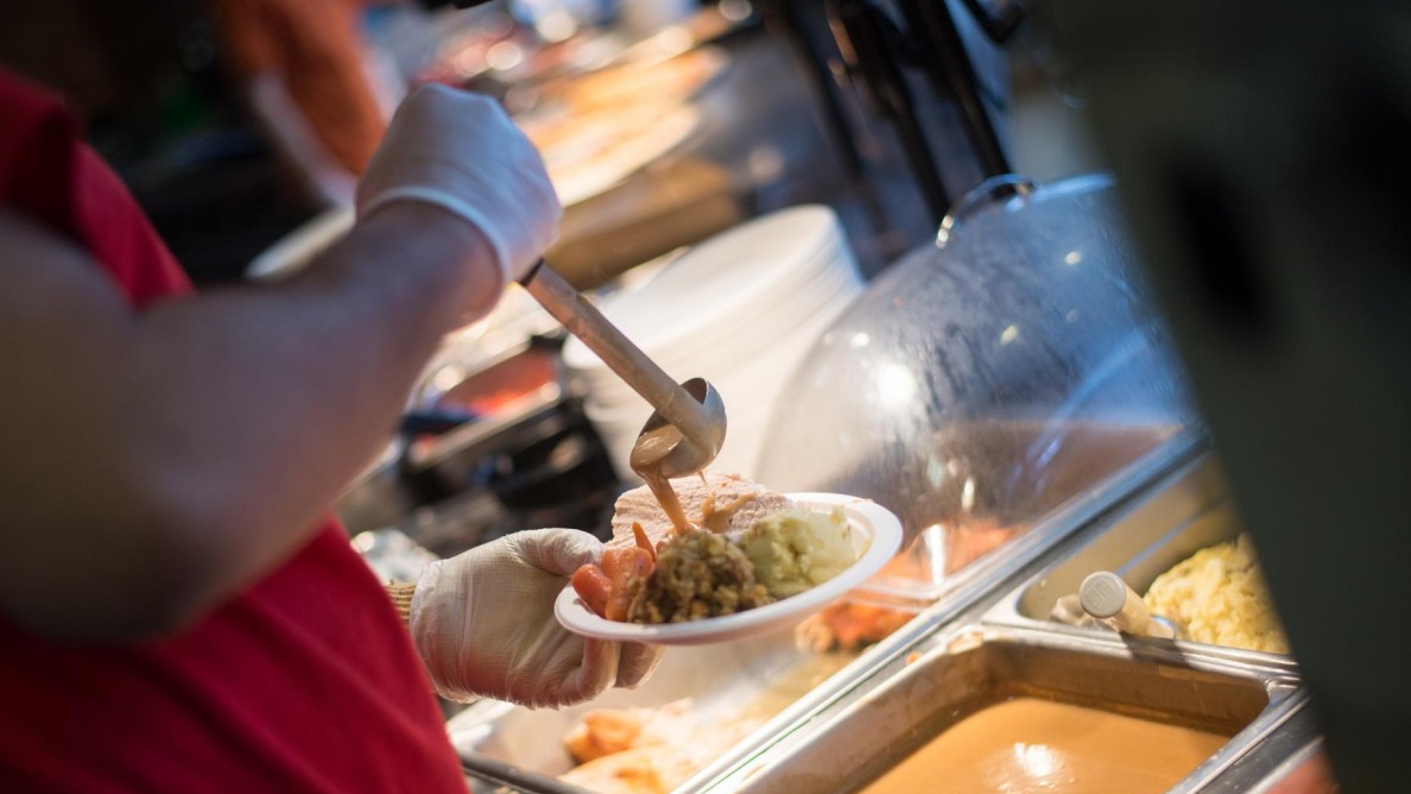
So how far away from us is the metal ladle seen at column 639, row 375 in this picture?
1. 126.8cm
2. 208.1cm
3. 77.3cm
1. 126.8cm
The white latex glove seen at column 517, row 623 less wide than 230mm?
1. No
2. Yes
2. Yes
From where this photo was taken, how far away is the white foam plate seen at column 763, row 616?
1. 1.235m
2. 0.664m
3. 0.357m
1. 1.235m
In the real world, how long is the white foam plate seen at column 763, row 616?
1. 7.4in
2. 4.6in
1. 7.4in
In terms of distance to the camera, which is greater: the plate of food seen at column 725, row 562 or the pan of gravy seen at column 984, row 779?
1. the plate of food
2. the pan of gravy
2. the pan of gravy
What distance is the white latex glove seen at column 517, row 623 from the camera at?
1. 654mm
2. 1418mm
2. 1418mm
